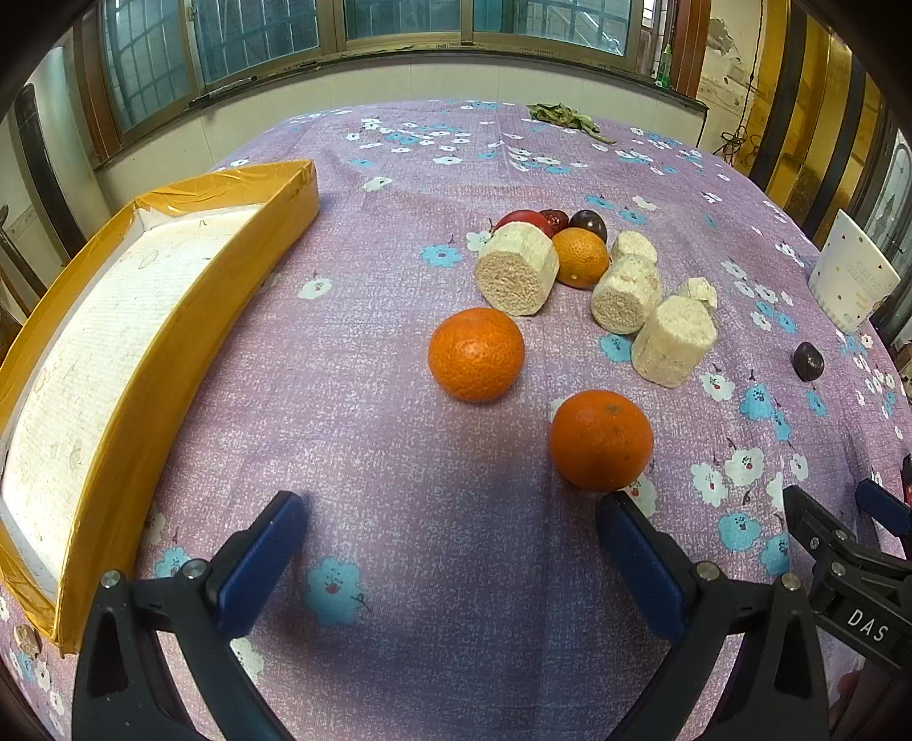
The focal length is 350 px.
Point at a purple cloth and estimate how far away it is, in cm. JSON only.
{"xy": [451, 600], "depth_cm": 9.4}
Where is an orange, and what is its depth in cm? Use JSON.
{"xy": [476, 353], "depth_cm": 11.2}
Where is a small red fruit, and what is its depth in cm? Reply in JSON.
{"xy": [524, 214], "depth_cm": 16.3}
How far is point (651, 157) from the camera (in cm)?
33.6
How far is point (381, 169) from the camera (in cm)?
26.3
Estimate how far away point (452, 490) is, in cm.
11.4
